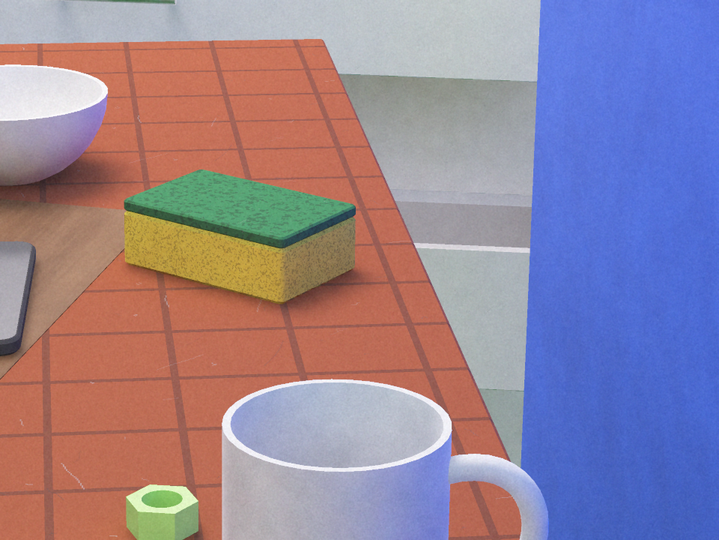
Report the depth value at the sponge @ (240, 235). Use metres. Answer: 1.24 m
Report the depth value at the point at (606, 463). Use metres. Answer: 1.59 m
Report the depth value at the nut @ (162, 513). Use metres. Answer: 0.98 m
Report the depth value at the point at (478, 474). Use metres. Answer: 0.89 m
